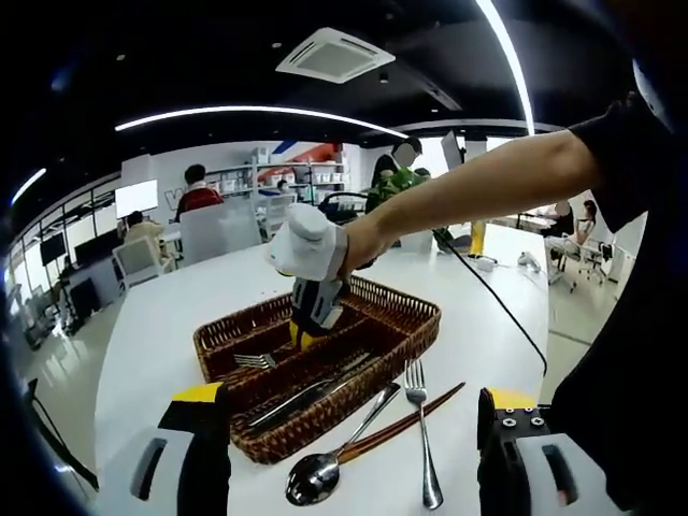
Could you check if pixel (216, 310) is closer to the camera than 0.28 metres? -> No.
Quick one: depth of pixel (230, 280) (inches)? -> ~25.0 inches.
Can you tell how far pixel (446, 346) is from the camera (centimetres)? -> ~33.4 centimetres.
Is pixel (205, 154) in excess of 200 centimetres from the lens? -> Yes.
